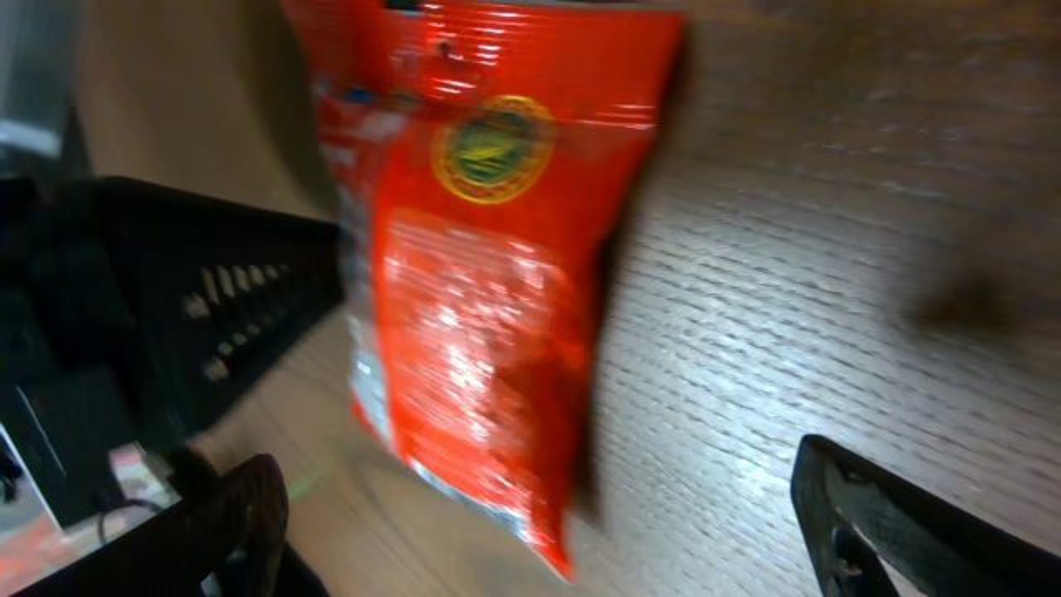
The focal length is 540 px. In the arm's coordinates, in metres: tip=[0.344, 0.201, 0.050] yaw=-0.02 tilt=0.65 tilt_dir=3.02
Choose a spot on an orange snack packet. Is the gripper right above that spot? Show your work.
Orange snack packet: at (484, 166)
Going straight down, the gripper lands at: (671, 362)
Gap right in the picture: about -0.043 m
Gap up in the picture: about 0.049 m
Picture right, in the arm's axes = (cos(yaw), sin(yaw)) = (cos(-0.02), sin(-0.02)) = (1.000, -0.020)
Picture up, in the arm's axes = (-sin(yaw), cos(yaw)) = (0.020, 1.000)
Move = gap right * picture right + gap up * picture up = -0.043 * (1.000, -0.020) + 0.049 * (0.020, 1.000) = (-0.042, 0.050) m
Goal = tip + move = (0.344, 0.201) + (-0.042, 0.050) = (0.302, 0.251) m
Distance to move = sqrt((-0.042)^2 + 0.050^2) = 0.065 m
Lined up (within 0.02 m)? 0.065 >= 0.02, so no
